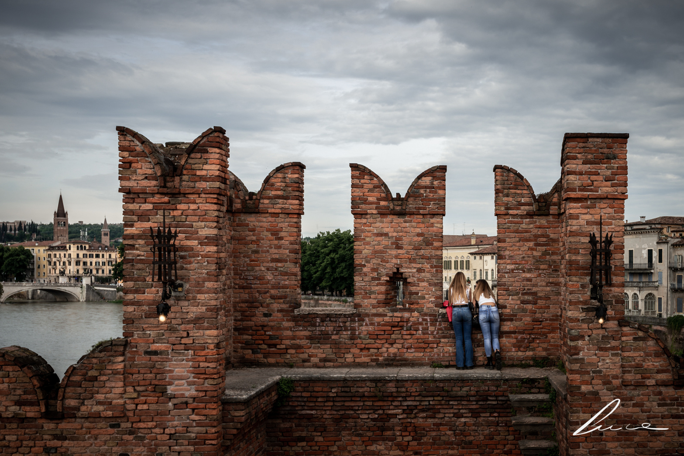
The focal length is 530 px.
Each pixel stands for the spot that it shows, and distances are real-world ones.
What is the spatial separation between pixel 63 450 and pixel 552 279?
6682mm

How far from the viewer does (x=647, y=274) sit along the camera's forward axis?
5281cm

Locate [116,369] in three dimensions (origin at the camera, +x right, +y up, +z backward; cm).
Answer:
(-258, -163, -612)

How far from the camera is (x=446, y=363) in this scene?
7.66 m

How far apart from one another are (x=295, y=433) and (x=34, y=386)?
3.27 metres

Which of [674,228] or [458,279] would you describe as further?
[674,228]

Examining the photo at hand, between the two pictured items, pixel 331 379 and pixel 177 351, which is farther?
pixel 331 379

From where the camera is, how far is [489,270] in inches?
2701

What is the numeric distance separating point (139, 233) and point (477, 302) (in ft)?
15.5

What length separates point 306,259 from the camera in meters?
49.7

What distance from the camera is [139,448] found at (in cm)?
606

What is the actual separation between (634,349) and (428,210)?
3.13 metres

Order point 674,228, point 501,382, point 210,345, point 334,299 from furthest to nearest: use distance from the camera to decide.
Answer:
point 674,228 > point 334,299 > point 501,382 > point 210,345

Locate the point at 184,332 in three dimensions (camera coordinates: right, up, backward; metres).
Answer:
(-1.79, -1.19, -6.08)

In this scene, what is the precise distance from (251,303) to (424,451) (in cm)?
318

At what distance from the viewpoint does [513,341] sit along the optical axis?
7673mm

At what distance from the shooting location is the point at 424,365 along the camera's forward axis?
7.67 metres

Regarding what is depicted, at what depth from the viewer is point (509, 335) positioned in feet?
25.2

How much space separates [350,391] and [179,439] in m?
2.28

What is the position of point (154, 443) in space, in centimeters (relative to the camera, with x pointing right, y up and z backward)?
(-213, -245, -605)

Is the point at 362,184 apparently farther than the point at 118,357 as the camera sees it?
Yes

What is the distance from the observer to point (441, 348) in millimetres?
7685

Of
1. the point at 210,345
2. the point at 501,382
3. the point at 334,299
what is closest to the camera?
the point at 210,345
